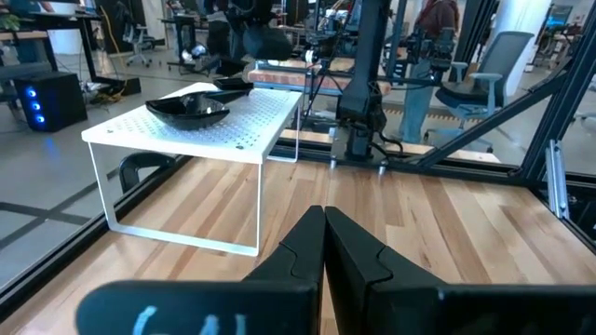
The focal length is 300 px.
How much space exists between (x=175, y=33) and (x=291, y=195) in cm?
555.6

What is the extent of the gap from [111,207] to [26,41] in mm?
3950

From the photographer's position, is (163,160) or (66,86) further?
(66,86)

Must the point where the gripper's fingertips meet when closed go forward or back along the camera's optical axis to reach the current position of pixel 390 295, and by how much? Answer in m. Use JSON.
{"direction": "back", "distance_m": 0.059}

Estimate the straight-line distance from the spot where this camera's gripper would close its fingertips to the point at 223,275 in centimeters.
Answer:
31.3

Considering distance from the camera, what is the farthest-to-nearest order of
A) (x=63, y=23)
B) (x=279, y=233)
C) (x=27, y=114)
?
(x=63, y=23) → (x=27, y=114) → (x=279, y=233)

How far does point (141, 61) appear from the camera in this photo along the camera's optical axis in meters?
5.08

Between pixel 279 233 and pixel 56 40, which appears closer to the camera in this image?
pixel 279 233

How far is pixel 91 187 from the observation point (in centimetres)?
211.8

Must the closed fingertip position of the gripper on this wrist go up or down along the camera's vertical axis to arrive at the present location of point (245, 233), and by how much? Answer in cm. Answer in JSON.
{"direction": "down", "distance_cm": 7.7}

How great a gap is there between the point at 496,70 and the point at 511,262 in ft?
8.64

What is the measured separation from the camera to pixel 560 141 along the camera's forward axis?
0.58 metres

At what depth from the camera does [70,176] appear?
2.25 metres

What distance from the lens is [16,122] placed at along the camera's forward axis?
311.3cm

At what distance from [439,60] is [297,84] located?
70.8 centimetres

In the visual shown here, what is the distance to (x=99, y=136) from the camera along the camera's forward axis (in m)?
0.37

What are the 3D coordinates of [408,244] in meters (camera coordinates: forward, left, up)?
(0.455, -0.164, -0.113)

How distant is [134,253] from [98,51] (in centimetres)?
503.5

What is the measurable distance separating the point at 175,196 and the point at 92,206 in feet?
5.89

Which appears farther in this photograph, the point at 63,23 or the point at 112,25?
the point at 112,25

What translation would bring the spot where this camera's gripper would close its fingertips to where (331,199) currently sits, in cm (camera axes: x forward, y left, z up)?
(44.4, -4.8, -3.5)

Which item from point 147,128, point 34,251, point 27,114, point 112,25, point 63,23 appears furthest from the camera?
point 112,25

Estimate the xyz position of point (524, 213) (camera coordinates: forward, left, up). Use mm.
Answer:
(545, -410, -80)

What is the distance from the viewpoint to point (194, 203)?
520 millimetres

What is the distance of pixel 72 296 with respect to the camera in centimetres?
34.0

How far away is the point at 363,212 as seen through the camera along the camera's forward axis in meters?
0.52

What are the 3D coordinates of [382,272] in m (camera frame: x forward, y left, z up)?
(0.061, -0.017, -0.021)
